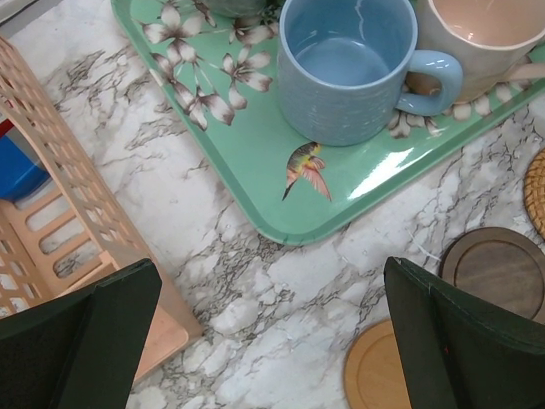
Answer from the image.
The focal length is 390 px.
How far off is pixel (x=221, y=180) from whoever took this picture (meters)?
Approximately 0.315 meters

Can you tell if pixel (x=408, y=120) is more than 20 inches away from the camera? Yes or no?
No

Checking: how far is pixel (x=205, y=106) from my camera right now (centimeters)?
Approximately 34.6 centimeters

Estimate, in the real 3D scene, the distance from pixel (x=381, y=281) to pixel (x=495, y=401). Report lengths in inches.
Approximately 9.5 inches

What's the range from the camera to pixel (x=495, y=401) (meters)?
Approximately 0.070 meters

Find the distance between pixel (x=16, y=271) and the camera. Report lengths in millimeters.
Approximately 298 millimeters

